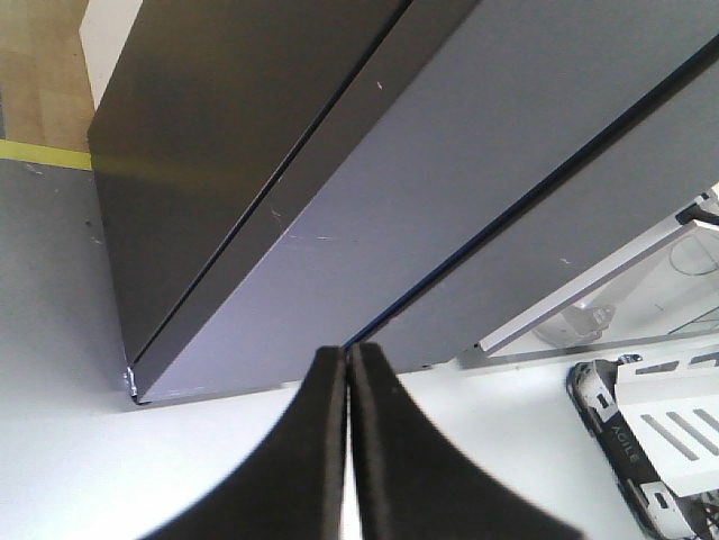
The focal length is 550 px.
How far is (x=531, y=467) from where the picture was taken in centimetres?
152.2

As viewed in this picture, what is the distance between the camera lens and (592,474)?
5.362 feet

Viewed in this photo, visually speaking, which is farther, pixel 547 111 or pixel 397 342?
pixel 397 342

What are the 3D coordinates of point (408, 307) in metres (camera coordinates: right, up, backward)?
(0.127, -0.120, -1.080)

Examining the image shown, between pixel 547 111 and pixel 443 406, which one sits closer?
pixel 547 111

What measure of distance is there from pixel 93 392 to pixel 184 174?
1.463 feet

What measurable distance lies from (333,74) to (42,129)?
947 mm

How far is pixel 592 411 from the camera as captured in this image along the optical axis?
172.9cm

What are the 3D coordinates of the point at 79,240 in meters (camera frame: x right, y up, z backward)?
(-0.555, 0.012, -1.179)

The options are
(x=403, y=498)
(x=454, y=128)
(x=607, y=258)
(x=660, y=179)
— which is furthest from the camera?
(x=607, y=258)

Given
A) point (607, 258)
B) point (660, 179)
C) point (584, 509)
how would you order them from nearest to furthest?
point (660, 179) < point (607, 258) < point (584, 509)

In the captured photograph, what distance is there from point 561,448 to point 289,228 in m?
1.311

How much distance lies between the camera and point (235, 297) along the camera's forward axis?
0.809m

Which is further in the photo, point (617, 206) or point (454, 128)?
point (617, 206)

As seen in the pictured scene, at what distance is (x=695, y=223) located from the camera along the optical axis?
44.58 inches

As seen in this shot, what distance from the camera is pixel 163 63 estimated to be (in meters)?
1.012

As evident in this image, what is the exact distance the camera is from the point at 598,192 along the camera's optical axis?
88.8cm

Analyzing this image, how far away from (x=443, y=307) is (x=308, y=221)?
528mm

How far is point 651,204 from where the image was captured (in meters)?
1.012

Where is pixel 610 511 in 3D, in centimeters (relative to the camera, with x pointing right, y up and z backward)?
(76.0, -75.3, -158.6)

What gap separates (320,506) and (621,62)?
0.722 m

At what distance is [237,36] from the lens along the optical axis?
0.806m

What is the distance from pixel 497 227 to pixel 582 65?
13.78 inches
